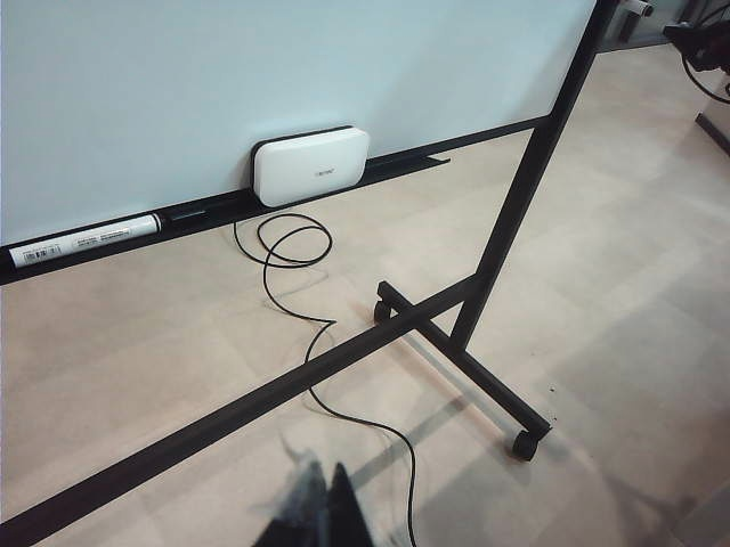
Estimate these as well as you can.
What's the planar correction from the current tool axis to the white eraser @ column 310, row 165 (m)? The in-plane displacement from the gripper axis to the white eraser @ column 310, row 165 amounts to 0.056m to the left and 0.070m down.
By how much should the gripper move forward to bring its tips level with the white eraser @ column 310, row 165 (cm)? Approximately 42.0cm.
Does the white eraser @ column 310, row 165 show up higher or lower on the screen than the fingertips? The white eraser @ column 310, row 165 is higher in the image.
